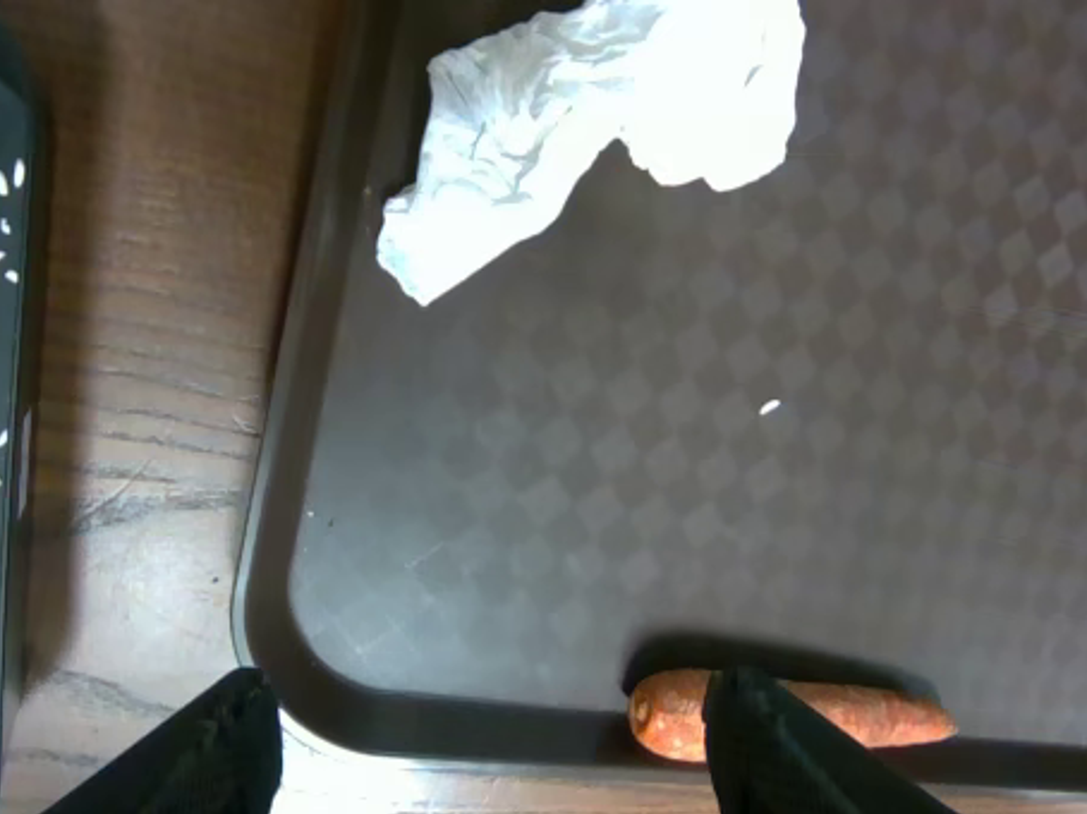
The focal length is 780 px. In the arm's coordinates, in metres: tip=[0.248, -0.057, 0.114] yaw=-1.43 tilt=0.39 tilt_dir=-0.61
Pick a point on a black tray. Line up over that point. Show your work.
Black tray: pixel (547, 527)
Spot straight below the gripper: (359, 478)
Offset right in the image ≈ 0.055 m
Offset up in the image ≈ -0.017 m
Image right, in the arm's axes = (cos(yaw), sin(yaw)) = (cos(-1.43), sin(-1.43)) = (0.140, -0.990)
Image up, in the arm's axes = (-sin(yaw), cos(yaw)) = (0.990, 0.140)
Move = offset right * image right + offset up * image up = 0.055 * (0.140, -0.990) + (-0.017) * (0.990, 0.140) = (-0.009, -0.057) m
Goal = tip + move = (0.248, -0.057) + (-0.009, -0.057) = (0.239, -0.114) m
Distance to move = sqrt((-0.009)^2 + (-0.057)^2) = 0.058 m
Already lined up (within 0.02 m)? 0.058 >= 0.02, so no
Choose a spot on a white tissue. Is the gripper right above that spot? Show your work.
White tissue: pixel (664, 75)
Spot straight below the gripper: (359, 478)
Offset right in the image ≈ 0.066 m
Offset up in the image ≈ 0.100 m
Image right, in the arm's axes = (cos(yaw), sin(yaw)) = (cos(-1.43), sin(-1.43)) = (0.140, -0.990)
Image up, in the arm's axes = (-sin(yaw), cos(yaw)) = (0.990, 0.140)
Move = offset right * image right + offset up * image up = 0.066 * (0.140, -0.990) + 0.100 * (0.990, 0.140) = (0.108, -0.051) m
Goal = tip + move = (0.248, -0.057) + (0.108, -0.051) = (0.356, -0.108) m
Distance to move = sqrt(0.108^2 + (-0.051)^2) = 0.119 m
Lined up (within 0.02 m)? 0.119 >= 0.02, so no
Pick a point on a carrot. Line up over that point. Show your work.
Carrot: pixel (882, 717)
Spot straight below the gripper: (359, 478)
Offset right in the image ≈ 0.168 m
Offset up in the image ≈ -0.084 m
Image right, in the arm's axes = (cos(yaw), sin(yaw)) = (cos(-1.43), sin(-1.43)) = (0.140, -0.990)
Image up, in the arm's axes = (-sin(yaw), cos(yaw)) = (0.990, 0.140)
Move = offset right * image right + offset up * image up = 0.168 * (0.140, -0.990) + (-0.084) * (0.990, 0.140) = (-0.060, -0.178) m
Goal = tip + move = (0.248, -0.057) + (-0.060, -0.178) = (0.188, -0.235) m
Distance to move = sqrt((-0.060)^2 + (-0.178)^2) = 0.188 m
Already lined up (within 0.02 m)? 0.188 >= 0.02, so no
